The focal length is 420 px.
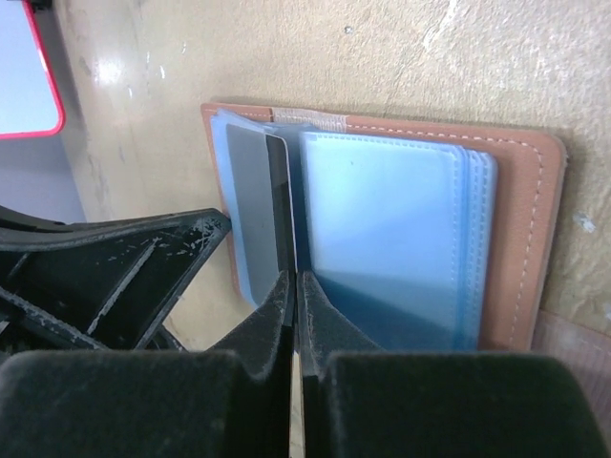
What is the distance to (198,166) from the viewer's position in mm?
235

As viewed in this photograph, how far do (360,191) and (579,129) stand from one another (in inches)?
2.30

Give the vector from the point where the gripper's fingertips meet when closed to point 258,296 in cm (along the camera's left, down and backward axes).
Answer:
(1.9, 1.4, -4.5)

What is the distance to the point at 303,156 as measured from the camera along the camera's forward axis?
0.458 feet

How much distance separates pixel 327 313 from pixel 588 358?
0.190 ft

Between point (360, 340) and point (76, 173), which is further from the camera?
point (76, 173)

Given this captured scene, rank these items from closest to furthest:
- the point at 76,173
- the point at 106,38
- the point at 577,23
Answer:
the point at 577,23 < the point at 106,38 < the point at 76,173

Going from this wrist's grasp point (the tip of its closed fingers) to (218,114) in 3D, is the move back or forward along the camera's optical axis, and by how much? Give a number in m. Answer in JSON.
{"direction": "forward", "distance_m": 0.038}

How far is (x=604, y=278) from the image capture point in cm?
8.4

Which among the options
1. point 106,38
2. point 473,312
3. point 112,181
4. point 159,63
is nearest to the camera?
point 473,312

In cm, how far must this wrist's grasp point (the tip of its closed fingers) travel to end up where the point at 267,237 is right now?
2.7

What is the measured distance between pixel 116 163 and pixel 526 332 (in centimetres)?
37.8

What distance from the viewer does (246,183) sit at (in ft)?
0.568

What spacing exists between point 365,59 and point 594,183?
6.6 cm

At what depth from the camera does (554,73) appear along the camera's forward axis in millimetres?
81

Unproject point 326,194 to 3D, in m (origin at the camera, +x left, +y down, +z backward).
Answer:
(-0.007, -0.011, -0.136)

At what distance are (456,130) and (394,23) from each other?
3.3 cm

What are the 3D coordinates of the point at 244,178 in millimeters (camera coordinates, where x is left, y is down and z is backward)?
(25, -21, -173)

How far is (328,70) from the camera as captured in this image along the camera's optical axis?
13.0 cm

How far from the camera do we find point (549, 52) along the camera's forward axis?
8.1 cm

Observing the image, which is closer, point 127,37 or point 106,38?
point 127,37

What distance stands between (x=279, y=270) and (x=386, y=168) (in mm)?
68

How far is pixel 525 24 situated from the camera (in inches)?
3.25

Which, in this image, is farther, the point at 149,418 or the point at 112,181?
the point at 112,181

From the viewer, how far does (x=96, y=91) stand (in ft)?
1.208

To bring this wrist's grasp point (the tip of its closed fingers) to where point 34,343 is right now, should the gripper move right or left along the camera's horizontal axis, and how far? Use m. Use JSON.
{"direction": "left", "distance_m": 0.111}

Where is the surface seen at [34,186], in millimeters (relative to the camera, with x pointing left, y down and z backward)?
(435, -68, -656)
